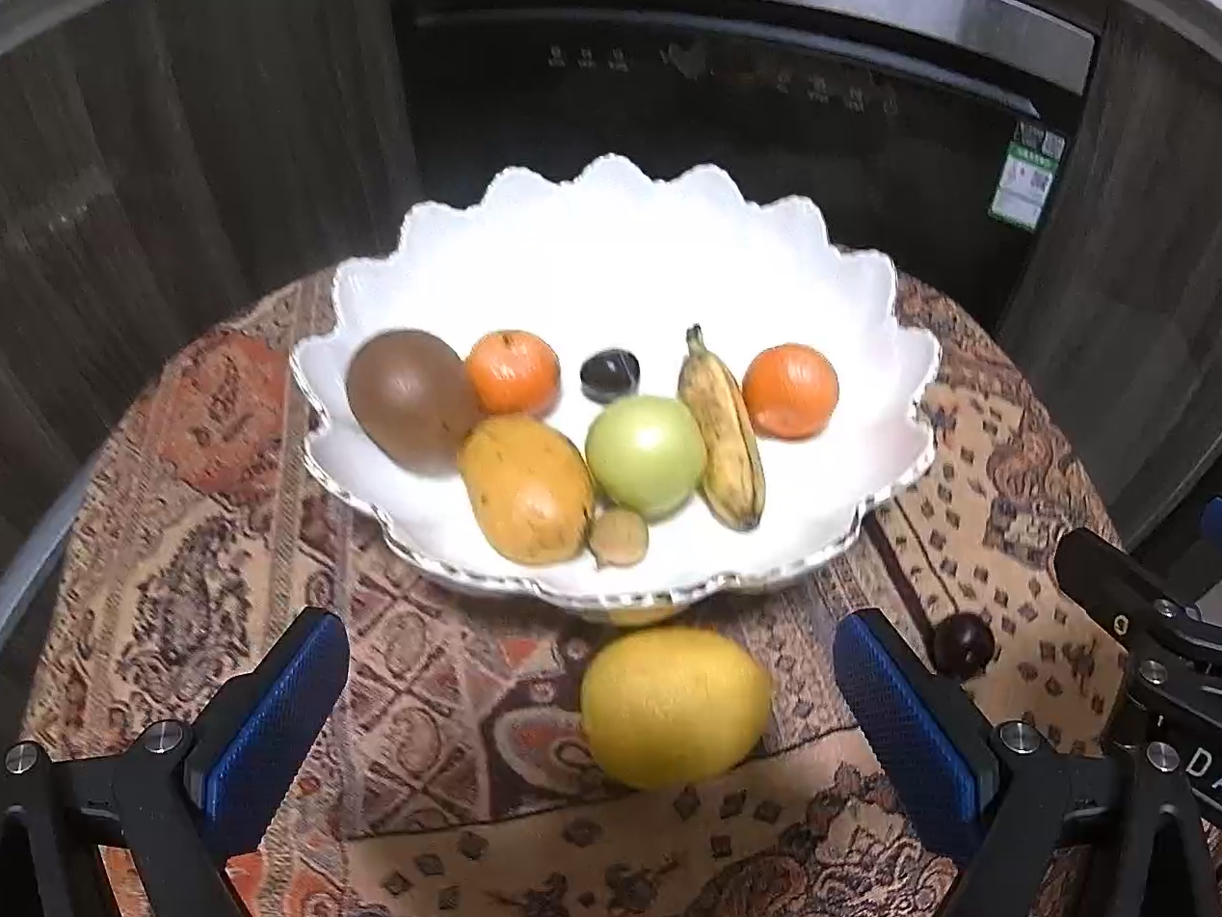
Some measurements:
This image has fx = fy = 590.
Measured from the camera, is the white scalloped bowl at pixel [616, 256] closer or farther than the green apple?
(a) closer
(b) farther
b
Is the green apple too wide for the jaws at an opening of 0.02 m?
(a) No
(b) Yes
b
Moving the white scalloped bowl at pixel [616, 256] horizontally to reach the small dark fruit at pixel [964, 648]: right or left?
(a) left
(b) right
b
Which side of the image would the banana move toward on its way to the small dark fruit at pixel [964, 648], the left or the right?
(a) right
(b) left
a
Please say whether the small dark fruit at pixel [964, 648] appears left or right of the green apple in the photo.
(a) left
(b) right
b
